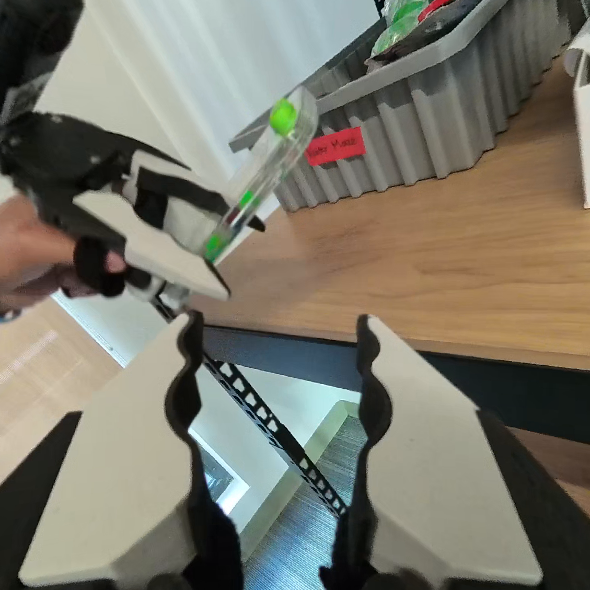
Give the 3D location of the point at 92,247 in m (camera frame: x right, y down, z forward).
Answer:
(-0.122, -0.024, 0.259)

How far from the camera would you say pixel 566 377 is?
0.19 metres

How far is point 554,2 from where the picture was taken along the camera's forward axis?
0.47m

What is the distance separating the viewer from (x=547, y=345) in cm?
19.2

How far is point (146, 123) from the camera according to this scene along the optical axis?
1287 mm

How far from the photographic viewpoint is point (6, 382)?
3.367ft

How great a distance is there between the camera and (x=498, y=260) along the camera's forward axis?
26.3 cm

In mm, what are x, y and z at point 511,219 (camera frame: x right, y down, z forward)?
(142, -44, 293)

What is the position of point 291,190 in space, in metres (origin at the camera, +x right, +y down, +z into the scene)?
(-0.005, -0.112, 0.519)

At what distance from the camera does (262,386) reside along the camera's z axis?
1.55 meters

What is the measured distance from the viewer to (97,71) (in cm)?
120.4

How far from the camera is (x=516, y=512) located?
0.07 metres
